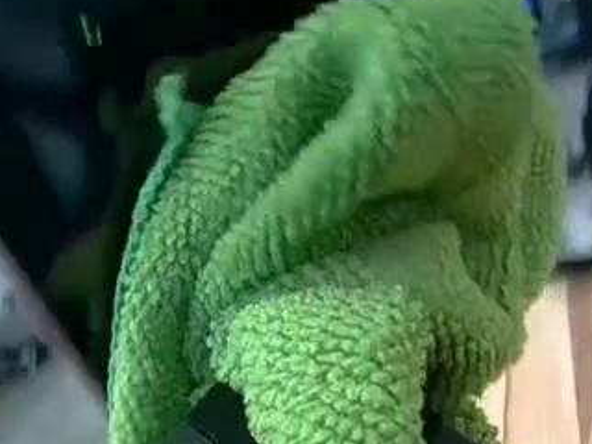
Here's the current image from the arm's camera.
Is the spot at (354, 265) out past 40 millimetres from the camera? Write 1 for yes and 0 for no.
1
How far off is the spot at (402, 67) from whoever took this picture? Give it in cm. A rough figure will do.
The depth is 9 centimetres.
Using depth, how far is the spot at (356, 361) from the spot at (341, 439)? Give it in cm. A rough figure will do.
Approximately 1 centimetre.
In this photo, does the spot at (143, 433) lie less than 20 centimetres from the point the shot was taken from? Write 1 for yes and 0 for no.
1
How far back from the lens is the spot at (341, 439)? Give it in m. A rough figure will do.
Close to 0.06 metres.
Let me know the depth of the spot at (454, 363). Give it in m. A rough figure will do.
The spot at (454, 363) sits about 0.09 metres away.
